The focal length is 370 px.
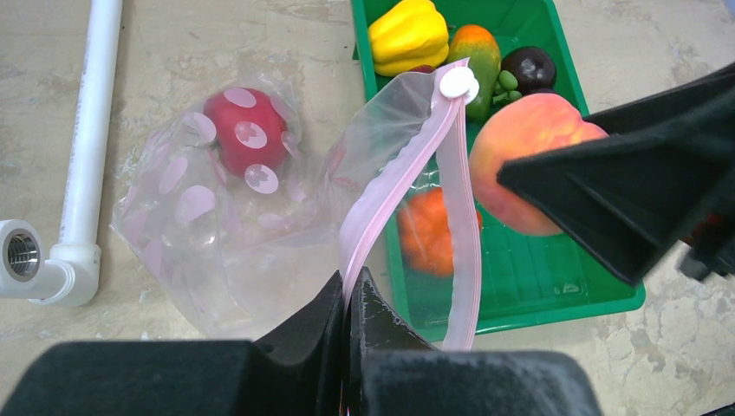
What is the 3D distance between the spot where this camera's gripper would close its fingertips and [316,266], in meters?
0.22

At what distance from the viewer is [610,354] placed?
392mm

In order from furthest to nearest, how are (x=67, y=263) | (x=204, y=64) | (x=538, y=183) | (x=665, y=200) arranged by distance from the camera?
(x=204, y=64)
(x=67, y=263)
(x=538, y=183)
(x=665, y=200)

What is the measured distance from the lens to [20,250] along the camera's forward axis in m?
0.19

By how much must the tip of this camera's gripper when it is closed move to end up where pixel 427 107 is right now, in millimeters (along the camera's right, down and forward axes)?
(33, -73, 25)

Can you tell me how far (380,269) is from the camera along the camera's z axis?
367 millimetres

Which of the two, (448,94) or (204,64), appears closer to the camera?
(448,94)

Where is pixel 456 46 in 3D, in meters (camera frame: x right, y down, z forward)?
(0.093, -0.184, 0.414)

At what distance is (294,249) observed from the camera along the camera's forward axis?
0.36 metres

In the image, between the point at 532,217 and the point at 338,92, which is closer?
the point at 532,217

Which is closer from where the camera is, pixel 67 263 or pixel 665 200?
pixel 665 200

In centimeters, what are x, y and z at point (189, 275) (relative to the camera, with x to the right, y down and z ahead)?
(-16.7, 5.8, 33.6)

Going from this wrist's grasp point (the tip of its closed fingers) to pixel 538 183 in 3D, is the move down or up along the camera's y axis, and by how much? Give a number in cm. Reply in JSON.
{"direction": "up", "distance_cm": 3.8}

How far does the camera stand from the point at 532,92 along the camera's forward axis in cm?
39.6

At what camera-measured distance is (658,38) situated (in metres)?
0.55

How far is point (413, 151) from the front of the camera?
0.491 ft

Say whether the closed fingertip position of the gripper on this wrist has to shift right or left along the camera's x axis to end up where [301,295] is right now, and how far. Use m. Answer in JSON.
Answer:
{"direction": "left", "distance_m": 0.060}

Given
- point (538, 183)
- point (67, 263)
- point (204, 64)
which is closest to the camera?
point (538, 183)

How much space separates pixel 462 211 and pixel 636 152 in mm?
74

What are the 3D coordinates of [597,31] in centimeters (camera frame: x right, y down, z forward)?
(32.5, -26.0, 53.3)

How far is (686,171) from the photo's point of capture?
0.449 feet

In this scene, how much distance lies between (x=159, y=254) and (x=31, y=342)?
0.11m

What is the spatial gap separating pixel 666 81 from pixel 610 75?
0.306 feet

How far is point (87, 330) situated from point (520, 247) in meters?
0.42

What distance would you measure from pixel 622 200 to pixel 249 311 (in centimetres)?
30.0

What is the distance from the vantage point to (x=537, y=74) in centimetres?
41.0

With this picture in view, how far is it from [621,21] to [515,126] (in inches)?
20.15
